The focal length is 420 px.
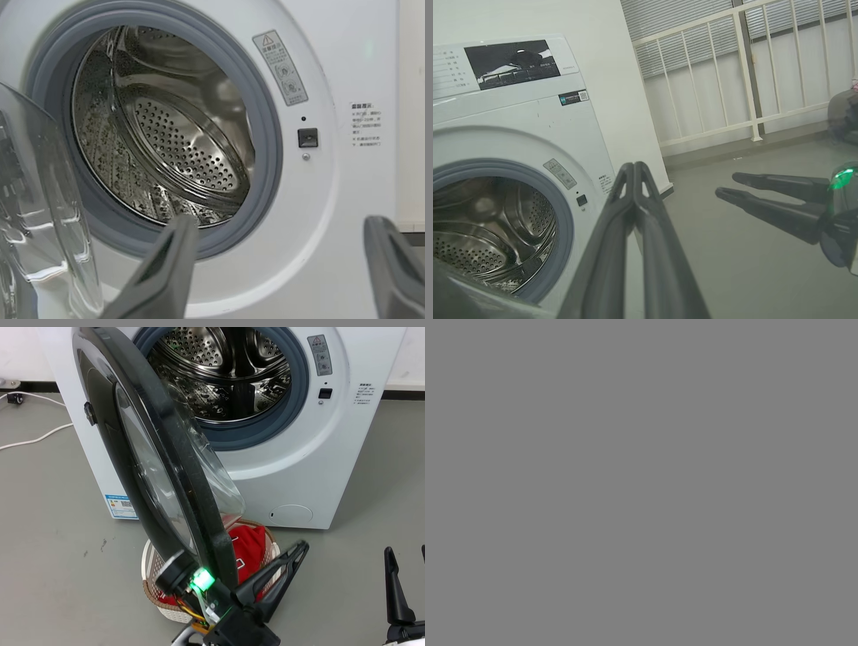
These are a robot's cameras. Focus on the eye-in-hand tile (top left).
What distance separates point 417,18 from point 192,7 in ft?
2.172

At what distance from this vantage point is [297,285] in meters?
0.530

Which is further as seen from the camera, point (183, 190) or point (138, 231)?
point (183, 190)

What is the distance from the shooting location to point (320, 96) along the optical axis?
0.458 m

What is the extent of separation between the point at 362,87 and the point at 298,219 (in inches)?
7.05

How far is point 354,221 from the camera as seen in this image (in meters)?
0.474

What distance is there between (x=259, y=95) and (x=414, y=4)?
0.639 m

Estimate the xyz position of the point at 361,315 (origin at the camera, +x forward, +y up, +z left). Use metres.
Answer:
(0.515, -0.202, -0.190)

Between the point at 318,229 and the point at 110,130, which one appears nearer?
the point at 318,229

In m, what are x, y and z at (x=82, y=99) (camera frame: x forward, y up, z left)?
(0.673, 0.088, 0.190)

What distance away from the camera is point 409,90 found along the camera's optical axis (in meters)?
0.970

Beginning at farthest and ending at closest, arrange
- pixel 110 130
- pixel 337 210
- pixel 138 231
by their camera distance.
pixel 110 130, pixel 138 231, pixel 337 210

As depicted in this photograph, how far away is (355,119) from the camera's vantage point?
0.437 metres

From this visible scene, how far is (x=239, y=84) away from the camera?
0.488 meters

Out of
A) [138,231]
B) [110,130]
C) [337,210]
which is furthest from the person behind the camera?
[110,130]

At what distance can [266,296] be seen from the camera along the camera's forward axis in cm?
55.0

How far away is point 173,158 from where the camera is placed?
961 mm

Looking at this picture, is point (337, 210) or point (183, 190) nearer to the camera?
point (337, 210)

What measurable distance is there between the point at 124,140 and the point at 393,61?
0.638 m

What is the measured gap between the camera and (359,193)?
1.513 feet

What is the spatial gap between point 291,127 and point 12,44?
35.7 cm

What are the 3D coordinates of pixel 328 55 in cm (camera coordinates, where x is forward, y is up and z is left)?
(42.7, 10.5, -11.5)

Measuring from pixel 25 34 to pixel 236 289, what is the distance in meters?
0.417
